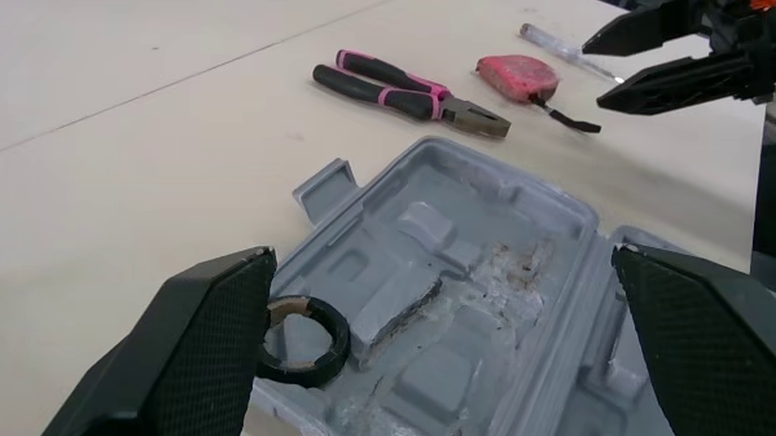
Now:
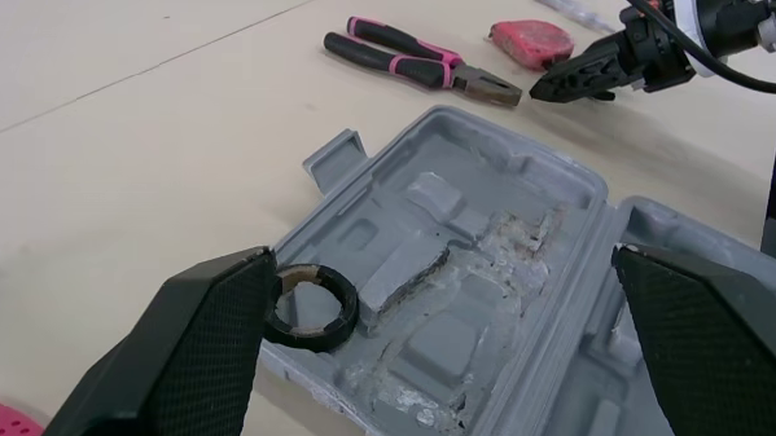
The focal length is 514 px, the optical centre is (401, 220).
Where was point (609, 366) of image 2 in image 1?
[607, 400]
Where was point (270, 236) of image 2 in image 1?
hidden
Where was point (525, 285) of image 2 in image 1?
[518, 316]
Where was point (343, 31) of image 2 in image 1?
[332, 64]
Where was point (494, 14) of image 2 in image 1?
[480, 49]
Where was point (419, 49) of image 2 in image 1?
[407, 82]
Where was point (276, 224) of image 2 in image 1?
hidden
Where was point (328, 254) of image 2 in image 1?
[318, 285]
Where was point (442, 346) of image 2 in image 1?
[436, 380]
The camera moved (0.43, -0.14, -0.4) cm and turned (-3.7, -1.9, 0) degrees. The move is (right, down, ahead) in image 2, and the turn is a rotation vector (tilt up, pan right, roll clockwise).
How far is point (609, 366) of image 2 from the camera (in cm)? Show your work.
Same point in image 1: (607, 400)
Lens distortion: small
With the camera's turn undone = (607, 400) rotated by (3.7, 1.9, 0) degrees = (623, 366)
Parallax in x = 623 - 609 = 14 px
Pixels from centre = 623 - 401 = 222 px
Depth = (focal length * move right - pixels from centre * move ahead) / parallax = (514 * 0.43 - 222 * (-0.4)) / 14 = (221.02 - (-88.8)) / 14 = 309.82 / 14 = 22.1 cm
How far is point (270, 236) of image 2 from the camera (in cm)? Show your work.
Same point in image 1: hidden, so can't triangulate
Estimated depth ~ 26.4 cm
